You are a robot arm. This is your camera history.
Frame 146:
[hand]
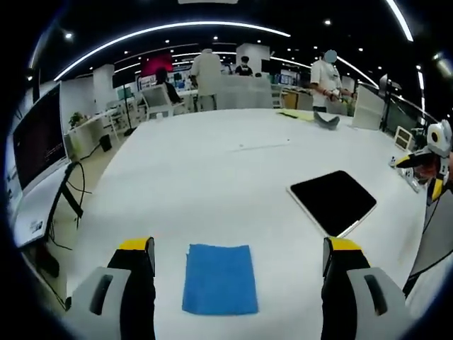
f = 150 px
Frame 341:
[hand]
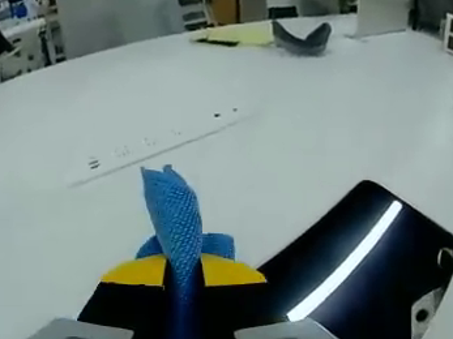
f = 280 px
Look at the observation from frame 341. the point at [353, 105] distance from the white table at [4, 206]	57cm.
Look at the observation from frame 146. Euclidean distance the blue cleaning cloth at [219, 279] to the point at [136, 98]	537cm.
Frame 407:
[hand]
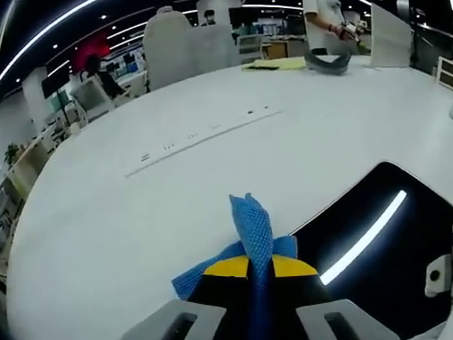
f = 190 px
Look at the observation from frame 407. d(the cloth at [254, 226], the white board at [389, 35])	123cm.
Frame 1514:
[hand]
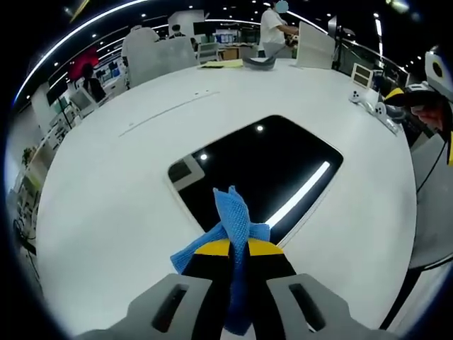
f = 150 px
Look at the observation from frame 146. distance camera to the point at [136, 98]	365cm.
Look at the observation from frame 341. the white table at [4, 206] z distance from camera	26cm.
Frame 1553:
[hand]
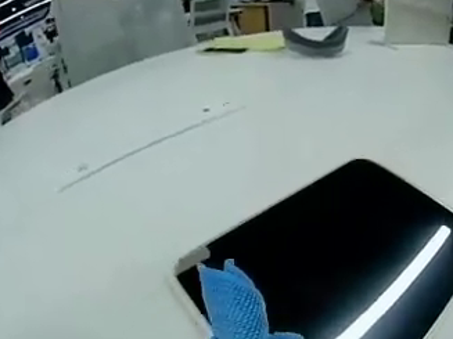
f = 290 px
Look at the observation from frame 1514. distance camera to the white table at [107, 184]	18cm.
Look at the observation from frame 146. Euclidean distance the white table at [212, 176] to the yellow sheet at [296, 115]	84cm.
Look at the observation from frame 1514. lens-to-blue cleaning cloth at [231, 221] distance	11cm.
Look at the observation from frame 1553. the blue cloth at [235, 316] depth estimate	10cm.
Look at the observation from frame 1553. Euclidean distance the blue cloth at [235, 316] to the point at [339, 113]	36cm.
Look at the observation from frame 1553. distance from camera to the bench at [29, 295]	20cm.
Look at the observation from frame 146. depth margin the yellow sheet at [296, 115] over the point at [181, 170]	53cm.
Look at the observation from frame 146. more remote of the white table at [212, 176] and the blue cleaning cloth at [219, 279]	The white table.
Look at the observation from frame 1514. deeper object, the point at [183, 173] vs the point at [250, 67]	The point at [250, 67].
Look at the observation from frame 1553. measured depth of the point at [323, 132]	35cm.
